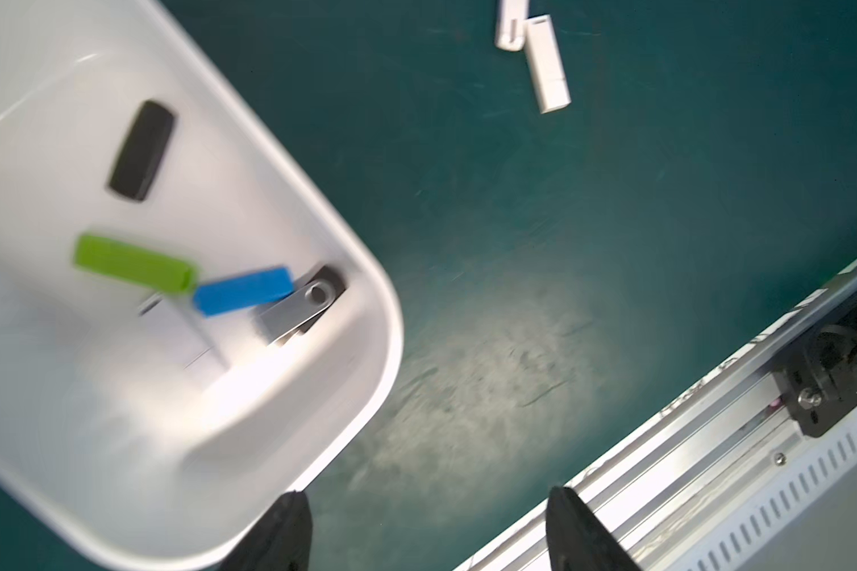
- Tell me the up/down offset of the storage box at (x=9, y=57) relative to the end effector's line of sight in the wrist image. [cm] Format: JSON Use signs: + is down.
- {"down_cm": -8.9}
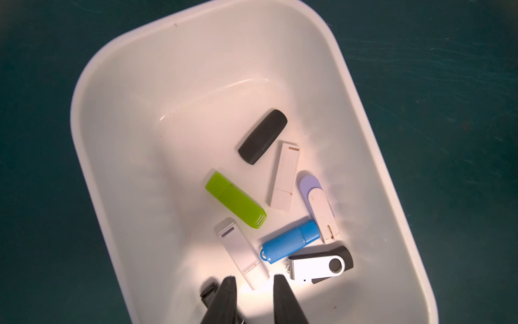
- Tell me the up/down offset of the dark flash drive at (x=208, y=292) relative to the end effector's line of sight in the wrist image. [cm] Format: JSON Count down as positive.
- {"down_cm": 7.2}
